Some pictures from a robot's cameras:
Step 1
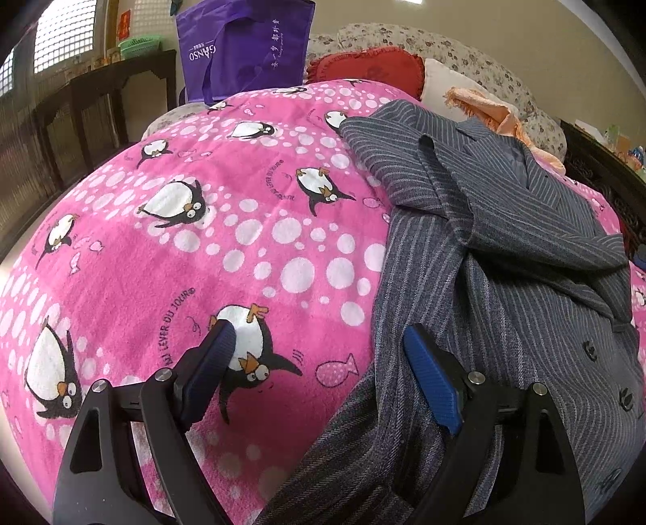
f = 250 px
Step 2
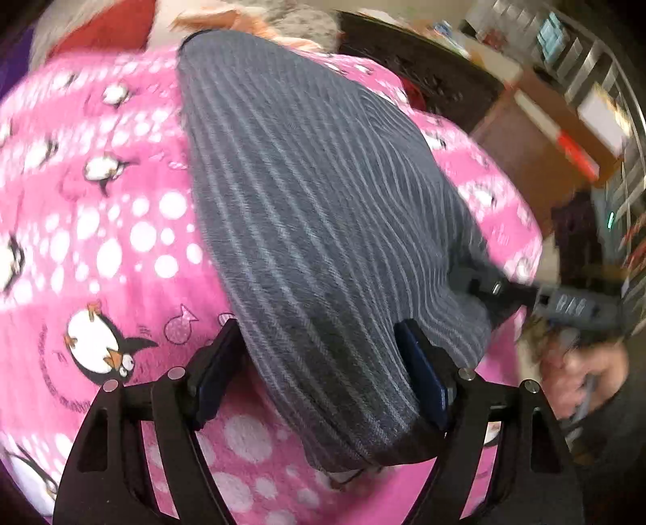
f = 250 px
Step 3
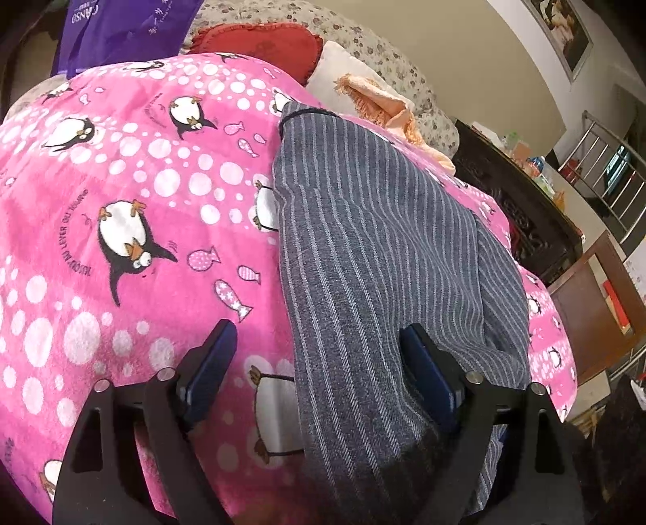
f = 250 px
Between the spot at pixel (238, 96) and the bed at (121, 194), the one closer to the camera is the bed at (121, 194).
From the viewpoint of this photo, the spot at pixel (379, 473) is six centimetres away.
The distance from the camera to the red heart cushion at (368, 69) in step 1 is sixty-three centimetres.
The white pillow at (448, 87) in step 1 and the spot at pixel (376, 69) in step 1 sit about twenty-five centimetres from each other.
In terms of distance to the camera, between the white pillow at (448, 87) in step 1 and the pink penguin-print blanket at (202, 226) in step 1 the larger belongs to the white pillow.
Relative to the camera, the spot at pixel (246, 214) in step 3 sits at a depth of sixteen centimetres.
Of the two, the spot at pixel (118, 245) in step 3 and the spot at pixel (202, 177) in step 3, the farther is the spot at pixel (202, 177) in step 3.
